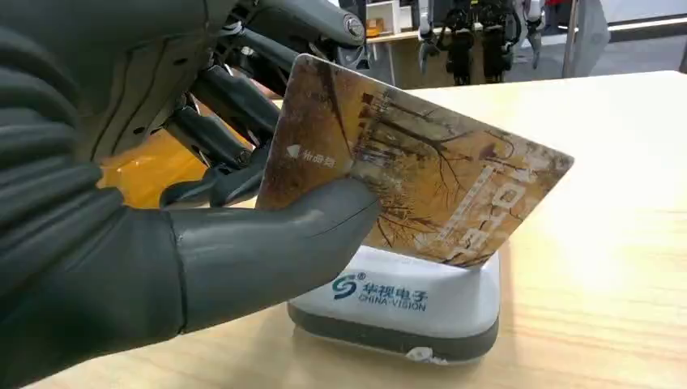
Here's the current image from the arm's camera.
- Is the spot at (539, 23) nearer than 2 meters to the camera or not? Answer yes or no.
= yes
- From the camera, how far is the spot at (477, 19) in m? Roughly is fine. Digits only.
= 1.7
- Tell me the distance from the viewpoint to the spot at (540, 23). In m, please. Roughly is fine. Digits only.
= 1.6
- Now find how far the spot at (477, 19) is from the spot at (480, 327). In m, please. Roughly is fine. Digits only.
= 1.9
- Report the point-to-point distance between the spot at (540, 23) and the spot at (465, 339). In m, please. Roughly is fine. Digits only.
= 1.8
